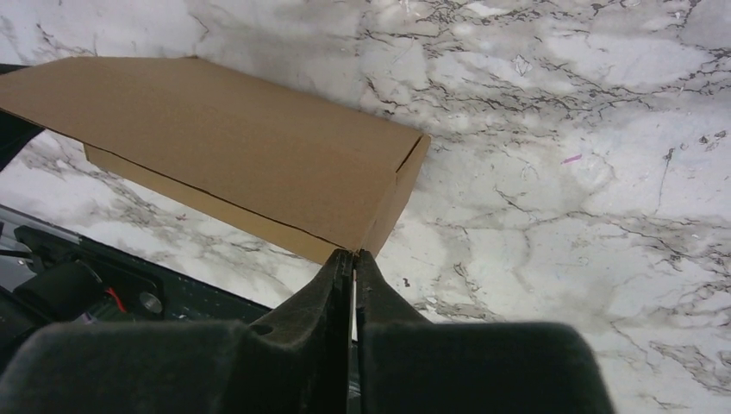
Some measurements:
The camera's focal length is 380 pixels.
<question>Which side of the fingers is the box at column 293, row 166 on, and how far over, in centimetres? Just the number. Positive means left.</question>
<answer>2.8</answer>
<question>What's the z-distance of the box from the camera, in centimetres? Just the number.</question>
<answer>16.7</answer>
